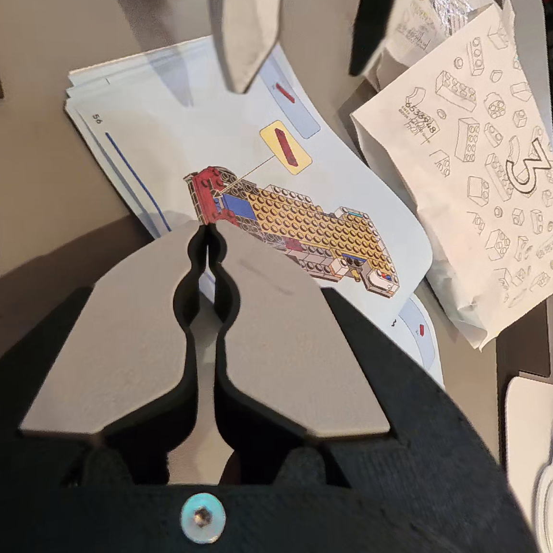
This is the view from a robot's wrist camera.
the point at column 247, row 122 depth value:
18.7cm
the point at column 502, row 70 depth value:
27.0cm
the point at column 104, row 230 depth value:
13.8cm
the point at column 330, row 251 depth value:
18.4cm
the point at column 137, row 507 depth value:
5.1cm
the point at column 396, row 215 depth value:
21.7cm
